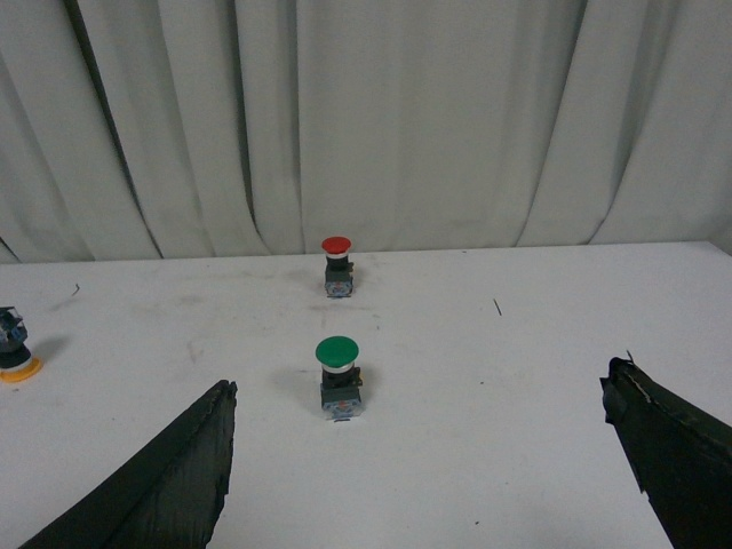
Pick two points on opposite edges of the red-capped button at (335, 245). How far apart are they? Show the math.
Physical size ≈ 3.5 cm
Edges: (323, 247), (350, 243)
Apparent size = √((350 − 323)² + (247 − 243)²) = 27 px
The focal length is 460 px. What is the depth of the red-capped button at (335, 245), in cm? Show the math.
Distance from the camera = focal length × physical size ÷ apparent size = 460 × 3.5 ÷ 27 = 59.6 cm
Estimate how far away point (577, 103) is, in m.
0.574
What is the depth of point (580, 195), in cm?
65.7
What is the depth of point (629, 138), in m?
0.617
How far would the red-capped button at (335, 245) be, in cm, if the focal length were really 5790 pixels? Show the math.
Distance from the camera = focal length × physical size ÷ apparent size = 5790 × 3.5 ÷ 27 = 750.6 cm
